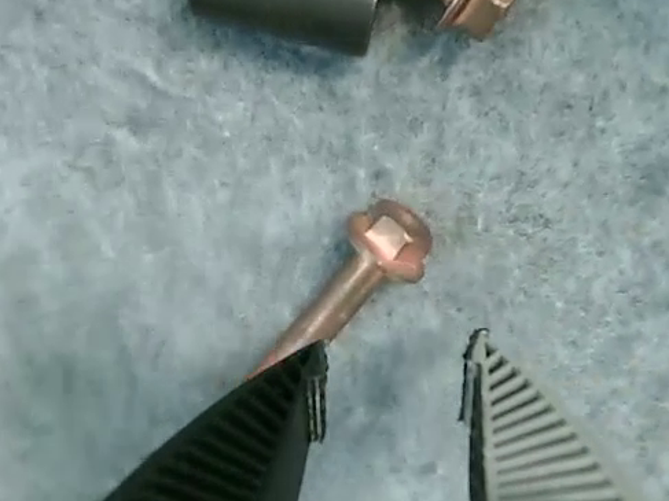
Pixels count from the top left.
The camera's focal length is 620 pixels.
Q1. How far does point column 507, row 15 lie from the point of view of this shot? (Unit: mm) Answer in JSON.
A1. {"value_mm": 126}

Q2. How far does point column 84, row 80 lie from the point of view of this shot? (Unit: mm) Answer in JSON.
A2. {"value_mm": 137}

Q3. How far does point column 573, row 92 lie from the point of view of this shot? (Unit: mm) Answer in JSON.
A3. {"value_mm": 129}

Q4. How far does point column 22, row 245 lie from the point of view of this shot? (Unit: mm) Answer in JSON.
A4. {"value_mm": 152}

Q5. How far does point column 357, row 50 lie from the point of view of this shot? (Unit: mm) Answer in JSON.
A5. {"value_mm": 119}

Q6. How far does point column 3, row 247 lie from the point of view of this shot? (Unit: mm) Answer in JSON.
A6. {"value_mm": 153}

